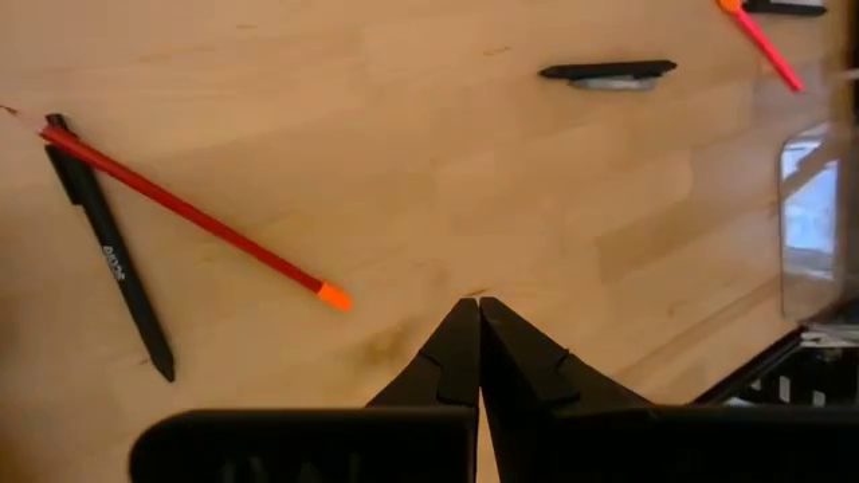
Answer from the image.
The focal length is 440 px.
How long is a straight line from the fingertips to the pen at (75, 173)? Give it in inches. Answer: 8.5 in
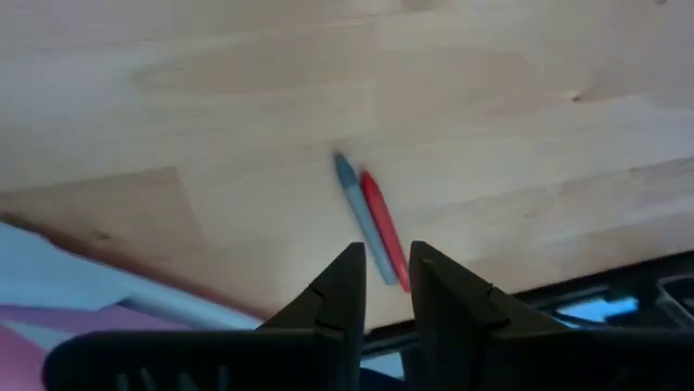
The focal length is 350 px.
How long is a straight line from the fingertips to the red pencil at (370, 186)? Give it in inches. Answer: 2.6 in
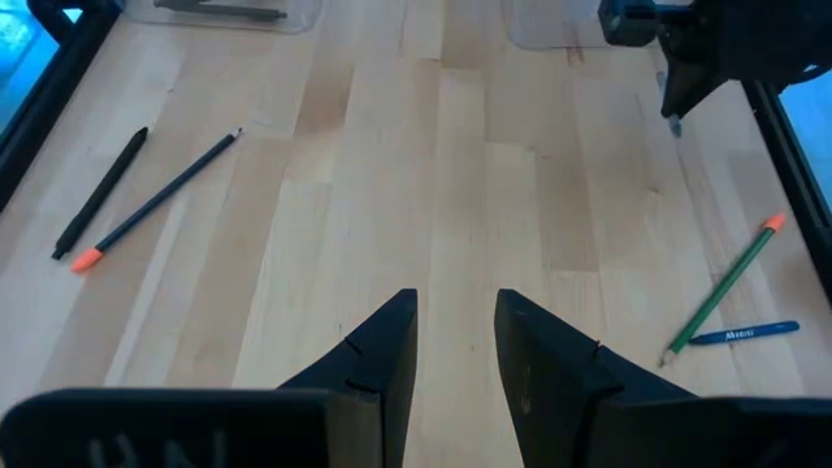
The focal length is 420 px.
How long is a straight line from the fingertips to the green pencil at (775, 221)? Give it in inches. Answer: 15.9 in
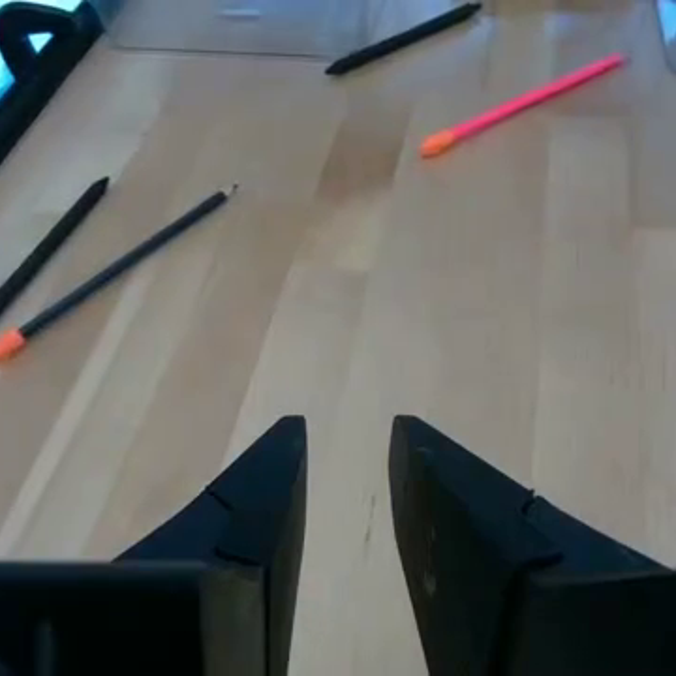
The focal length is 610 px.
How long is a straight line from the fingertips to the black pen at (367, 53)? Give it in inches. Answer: 17.1 in
